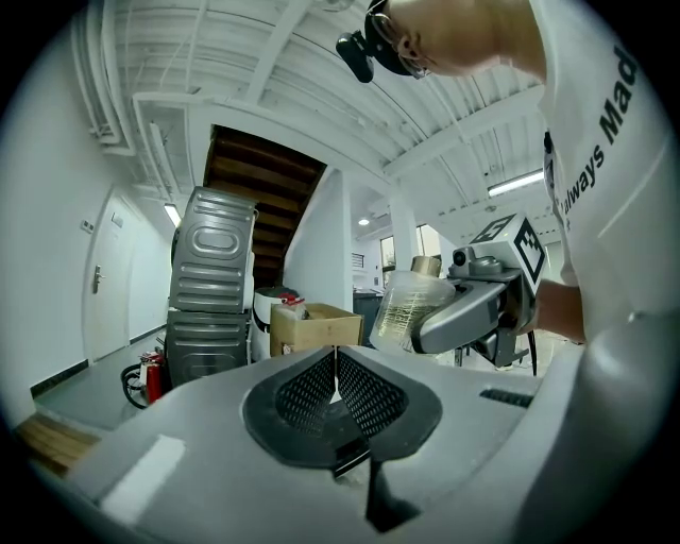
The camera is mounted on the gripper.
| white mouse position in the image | White mouse not visible |
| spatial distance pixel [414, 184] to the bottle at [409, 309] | 2.7 meters |
